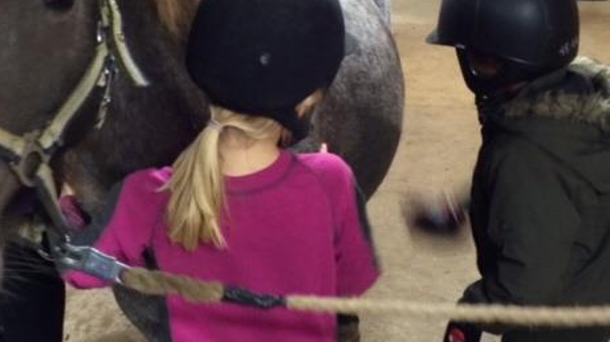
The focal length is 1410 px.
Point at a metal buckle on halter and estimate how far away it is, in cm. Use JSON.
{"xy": [29, 159], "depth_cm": 171.2}
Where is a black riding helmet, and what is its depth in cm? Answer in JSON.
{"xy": [267, 39], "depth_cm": 169.0}
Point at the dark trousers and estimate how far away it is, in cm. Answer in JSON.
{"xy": [13, 341], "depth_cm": 218.5}
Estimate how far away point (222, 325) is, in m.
1.762
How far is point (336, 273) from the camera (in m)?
1.801
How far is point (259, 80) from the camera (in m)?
1.687
